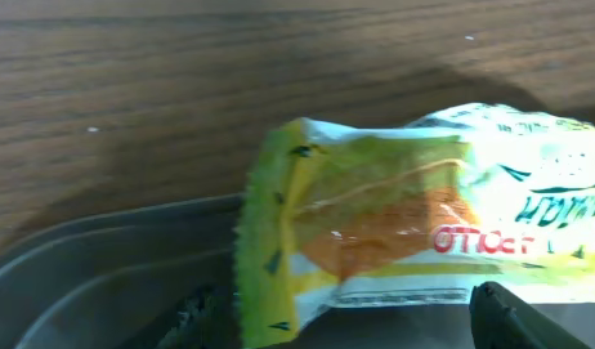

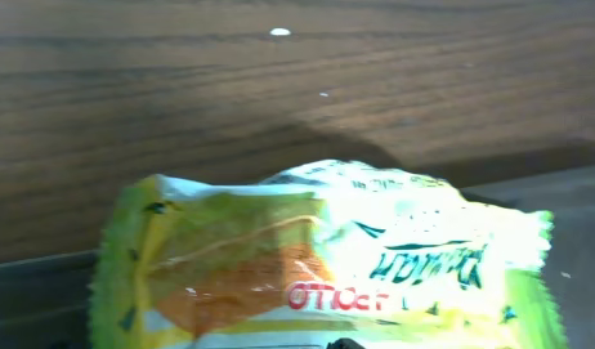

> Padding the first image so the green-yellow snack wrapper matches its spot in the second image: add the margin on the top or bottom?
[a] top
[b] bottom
a
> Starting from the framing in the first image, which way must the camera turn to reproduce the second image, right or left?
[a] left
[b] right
b
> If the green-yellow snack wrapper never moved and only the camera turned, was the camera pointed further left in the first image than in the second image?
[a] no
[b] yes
b
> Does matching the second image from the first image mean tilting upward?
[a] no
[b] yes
b
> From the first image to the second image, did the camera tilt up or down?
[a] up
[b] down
a
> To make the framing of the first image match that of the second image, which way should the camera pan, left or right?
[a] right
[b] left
a
